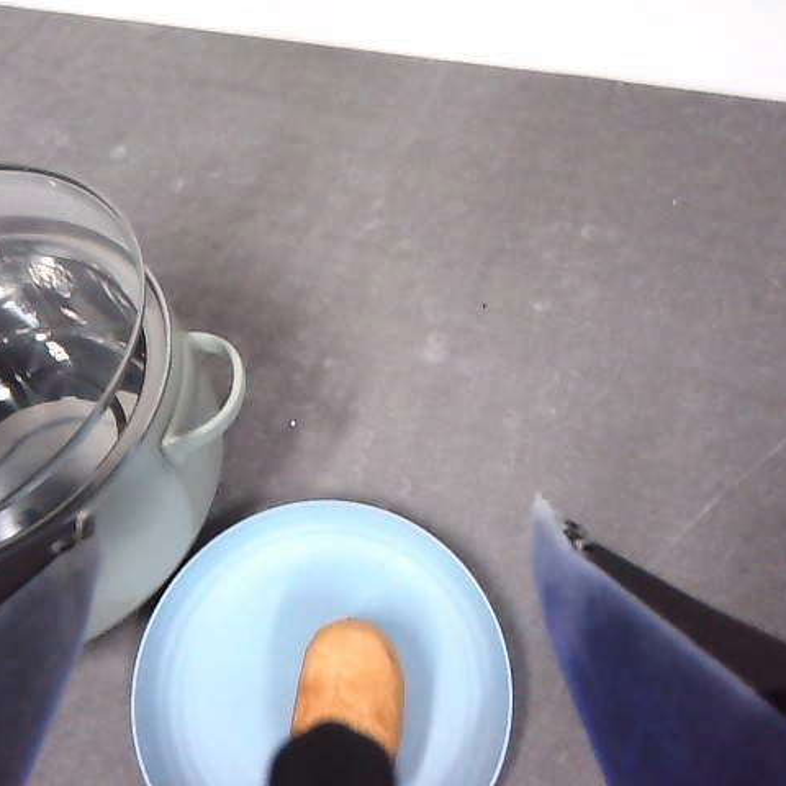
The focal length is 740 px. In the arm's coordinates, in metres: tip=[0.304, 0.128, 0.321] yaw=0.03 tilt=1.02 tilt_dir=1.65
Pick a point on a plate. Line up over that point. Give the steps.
Plate: pixel (223, 657)
Going straight down, the gripper lands at: (346, 721)
Error right in the image ≈ -0.075 m
Error up in the image ≈ 0.072 m
Image right, in the arm's axes = (cos(yaw), sin(yaw)) = (cos(0.03), sin(0.03)) = (1.000, 0.030)
Image up, in the arm's axes = (-sin(yaw), cos(yaw)) = (-0.030, 1.000)
Move = error right × image right + error up × image up = -0.075 × (1.000, 0.030) + 0.072 × (-0.030, 1.000) = (-0.077, 0.070) m
Target = tip + move = (0.304, 0.128) + (-0.077, 0.070) = (0.227, 0.198) m
Length of the move = √((-0.077)² + 0.070²) = 0.104 m
Lined up before moving (within 0.02 m)? 0.104 ≥ 0.02, so no
